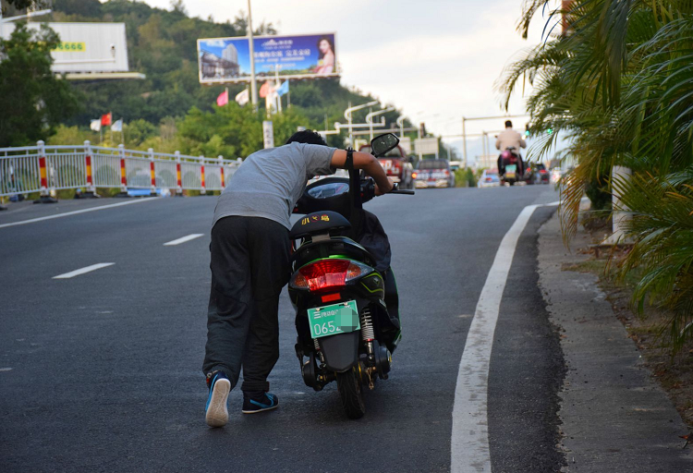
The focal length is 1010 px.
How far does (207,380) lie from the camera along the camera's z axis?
5250 mm

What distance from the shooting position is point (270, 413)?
5.59 meters

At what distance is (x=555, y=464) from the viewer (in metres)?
4.41

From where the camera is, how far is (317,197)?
586 centimetres

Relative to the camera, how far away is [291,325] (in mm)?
8211

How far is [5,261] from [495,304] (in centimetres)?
700

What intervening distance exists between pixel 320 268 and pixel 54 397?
6.40 feet

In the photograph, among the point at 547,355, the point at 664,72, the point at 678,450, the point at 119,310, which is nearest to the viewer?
the point at 678,450

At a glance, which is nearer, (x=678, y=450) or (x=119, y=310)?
(x=678, y=450)

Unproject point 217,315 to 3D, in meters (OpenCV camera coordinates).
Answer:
(-0.70, 0.43, 5.47)

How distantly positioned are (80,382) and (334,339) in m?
2.09

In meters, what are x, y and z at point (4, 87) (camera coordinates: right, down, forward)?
(-12.65, -5.51, 37.31)

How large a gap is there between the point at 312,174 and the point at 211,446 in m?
1.69

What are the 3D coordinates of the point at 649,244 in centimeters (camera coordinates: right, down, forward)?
(167, 4, 557)

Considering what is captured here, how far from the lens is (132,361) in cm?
693

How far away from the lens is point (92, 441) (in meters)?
5.08

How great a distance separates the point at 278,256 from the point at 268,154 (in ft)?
1.98

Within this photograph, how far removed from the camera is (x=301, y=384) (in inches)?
247

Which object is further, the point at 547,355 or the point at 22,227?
the point at 22,227

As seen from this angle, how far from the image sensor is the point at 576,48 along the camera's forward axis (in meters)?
6.97

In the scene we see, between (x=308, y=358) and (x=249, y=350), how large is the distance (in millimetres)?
362

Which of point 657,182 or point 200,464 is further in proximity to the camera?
point 657,182

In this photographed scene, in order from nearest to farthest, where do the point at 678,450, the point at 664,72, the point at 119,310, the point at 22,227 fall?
the point at 678,450, the point at 664,72, the point at 119,310, the point at 22,227
